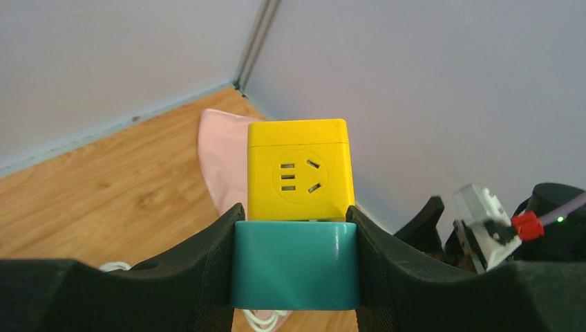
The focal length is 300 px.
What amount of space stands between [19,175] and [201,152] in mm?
286

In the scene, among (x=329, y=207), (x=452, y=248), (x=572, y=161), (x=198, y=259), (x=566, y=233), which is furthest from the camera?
(x=572, y=161)

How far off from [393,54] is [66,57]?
21.31 inches

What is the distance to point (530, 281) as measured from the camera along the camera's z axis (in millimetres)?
32

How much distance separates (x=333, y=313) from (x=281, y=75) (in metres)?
0.555

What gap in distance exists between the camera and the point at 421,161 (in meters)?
0.658

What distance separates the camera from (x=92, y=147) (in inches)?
20.96

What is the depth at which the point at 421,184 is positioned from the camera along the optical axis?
26.91 inches

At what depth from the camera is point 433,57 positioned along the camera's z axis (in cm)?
54.7

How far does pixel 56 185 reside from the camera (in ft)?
1.552

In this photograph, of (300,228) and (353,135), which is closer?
(300,228)

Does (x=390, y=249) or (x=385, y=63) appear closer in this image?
(x=390, y=249)

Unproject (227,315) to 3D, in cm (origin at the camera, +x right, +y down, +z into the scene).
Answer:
(-2.4, 4.9, 10.0)

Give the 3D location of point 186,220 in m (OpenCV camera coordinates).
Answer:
(-0.201, 0.093, 0.533)

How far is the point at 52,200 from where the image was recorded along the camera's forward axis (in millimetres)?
458

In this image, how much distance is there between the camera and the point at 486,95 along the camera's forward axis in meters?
0.529

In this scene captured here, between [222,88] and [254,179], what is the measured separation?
0.689m

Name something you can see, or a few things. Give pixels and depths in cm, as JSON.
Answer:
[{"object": "teal rectangular plastic plug", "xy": [295, 266], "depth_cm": 10.2}]
